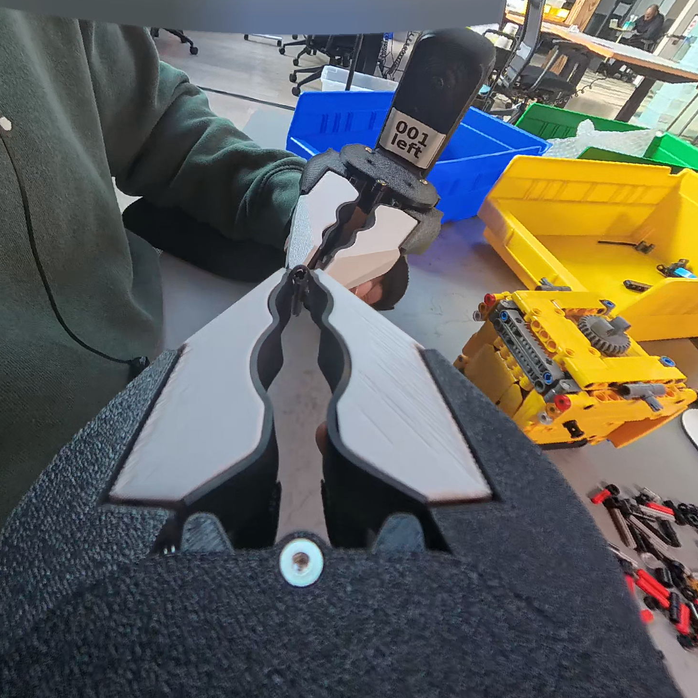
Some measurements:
The estimated depth of the yellow bin at 642,230 from the camera is 59.9 centimeters.
The real-world distance between point 573,464 and the yellow brick-built model at 568,360 is approximately 12.6 centimeters.
Seen from the camera, the yellow brick-built model at 568,360 lies at a depth of 23.1 centimeters.
The estimated depth of point 576,134 from the camera is 76.5 centimeters.
The direct distance between point 486,217 and point 667,29 works out to 679.3 centimeters.
